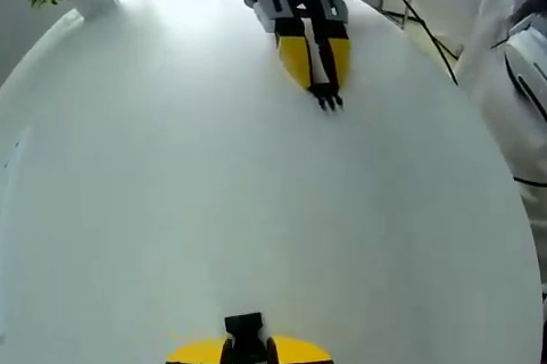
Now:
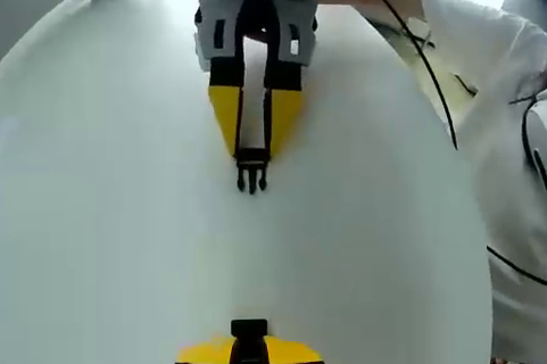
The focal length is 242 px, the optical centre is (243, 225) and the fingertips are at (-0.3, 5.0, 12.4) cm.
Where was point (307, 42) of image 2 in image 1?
[342, 7]
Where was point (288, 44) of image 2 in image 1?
[329, 9]
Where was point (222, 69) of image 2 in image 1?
[286, 26]
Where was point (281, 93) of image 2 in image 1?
[337, 41]
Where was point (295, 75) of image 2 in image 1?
[341, 29]
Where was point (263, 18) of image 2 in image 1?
out of view
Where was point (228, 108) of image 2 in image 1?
[299, 53]
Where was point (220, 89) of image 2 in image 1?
[290, 39]
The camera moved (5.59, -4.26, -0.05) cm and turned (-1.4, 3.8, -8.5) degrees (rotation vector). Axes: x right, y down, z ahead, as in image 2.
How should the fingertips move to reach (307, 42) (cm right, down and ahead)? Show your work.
Same point in image 1: (342, 7)
Lens distortion: too large to triangulate
Depth by eye ≈ 13.2 cm
Right of the camera ≈ 4.6 cm
Down from the camera ≈ -13.1 cm
Offset = (right, down, depth) − fingertips = (4.6, -13.1, 13.2) − (-0.3, 5.0, 12.4) = (4.9, -18.1, 0.8) cm
Between the fingers? no
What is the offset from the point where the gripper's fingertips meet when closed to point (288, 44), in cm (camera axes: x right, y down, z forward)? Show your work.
Same point in image 1: (329, 9)
Lens distortion: too large to triangulate
Depth by eye ≈ 13.3 cm
Right of the camera ≈ 3.2 cm
Down from the camera ≈ -12.7 cm
Offset = (right, down, depth) − fingertips = (3.2, -12.7, 13.3) − (-0.3, 5.0, 12.4) = (3.5, -17.7, 0.9) cm
Between the fingers? no
